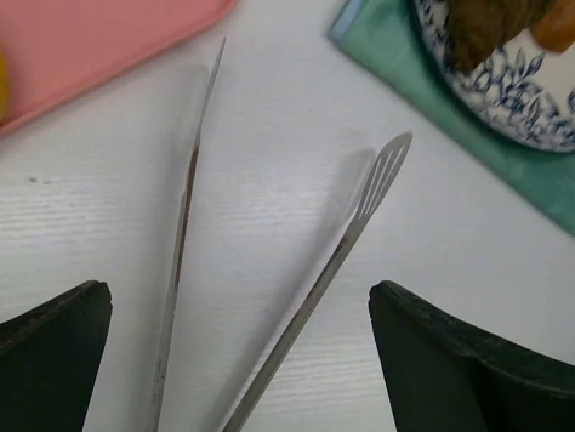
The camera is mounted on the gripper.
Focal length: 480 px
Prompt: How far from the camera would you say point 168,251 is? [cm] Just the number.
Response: 25.7

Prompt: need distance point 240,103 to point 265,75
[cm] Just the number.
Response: 2.4

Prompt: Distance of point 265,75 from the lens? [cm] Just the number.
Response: 28.6

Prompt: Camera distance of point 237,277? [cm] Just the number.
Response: 26.9

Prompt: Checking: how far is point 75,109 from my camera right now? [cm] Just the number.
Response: 24.8

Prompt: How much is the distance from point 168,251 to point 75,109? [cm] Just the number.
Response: 9.0

